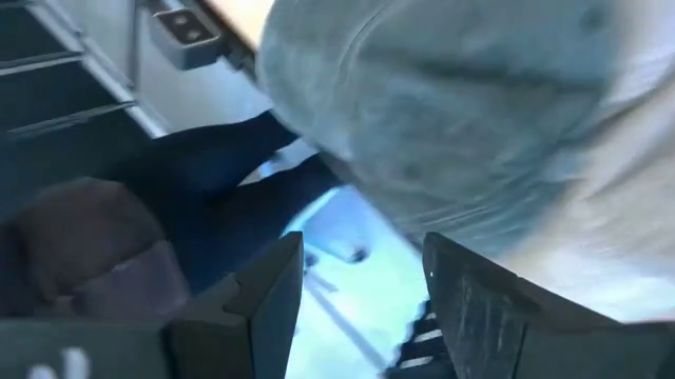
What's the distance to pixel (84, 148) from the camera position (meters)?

2.03 m

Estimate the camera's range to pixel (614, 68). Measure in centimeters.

14 cm

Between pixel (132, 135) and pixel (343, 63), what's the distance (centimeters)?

241 cm

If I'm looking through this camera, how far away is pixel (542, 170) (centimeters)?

16 cm

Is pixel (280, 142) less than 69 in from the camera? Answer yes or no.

yes

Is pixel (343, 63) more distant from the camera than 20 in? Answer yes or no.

no

